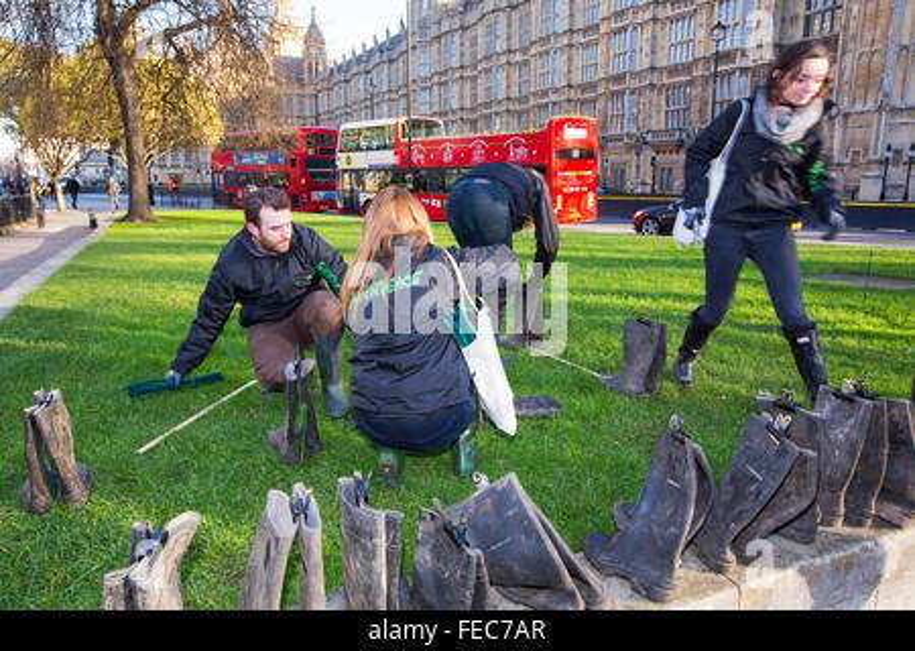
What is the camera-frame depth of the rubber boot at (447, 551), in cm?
193.5
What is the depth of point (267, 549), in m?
1.834
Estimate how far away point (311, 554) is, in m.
1.858
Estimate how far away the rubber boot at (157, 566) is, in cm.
172.7
